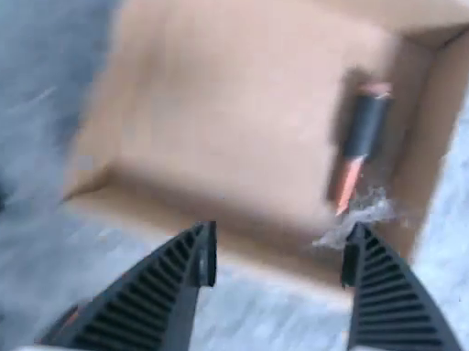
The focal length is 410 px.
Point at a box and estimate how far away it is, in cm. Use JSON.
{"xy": [244, 38], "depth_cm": 23.1}
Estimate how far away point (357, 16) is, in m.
0.228
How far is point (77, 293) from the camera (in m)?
0.229
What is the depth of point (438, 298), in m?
0.233
